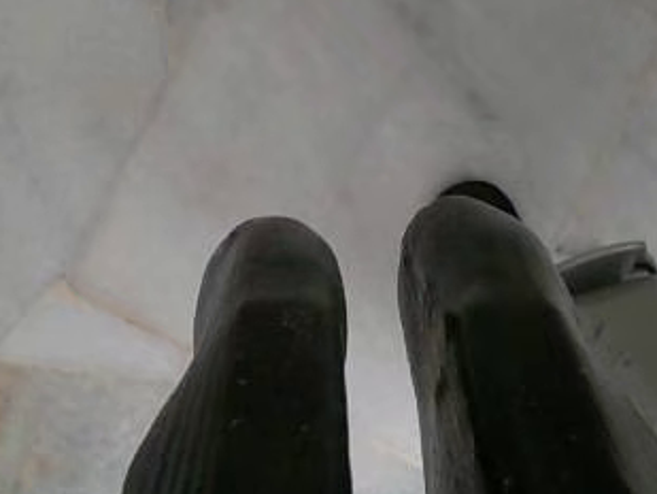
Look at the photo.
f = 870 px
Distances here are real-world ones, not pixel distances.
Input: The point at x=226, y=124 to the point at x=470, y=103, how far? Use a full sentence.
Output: The real-world distance between the point at x=226, y=124 and the point at x=470, y=103 is approximately 18.9 centimetres.
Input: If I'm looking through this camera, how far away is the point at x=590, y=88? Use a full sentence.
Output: The estimated depth of the point at x=590, y=88 from the camera is 64.6 centimetres.
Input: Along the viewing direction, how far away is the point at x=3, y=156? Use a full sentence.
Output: In this image, the depth of the point at x=3, y=156 is roughly 68.7 centimetres.
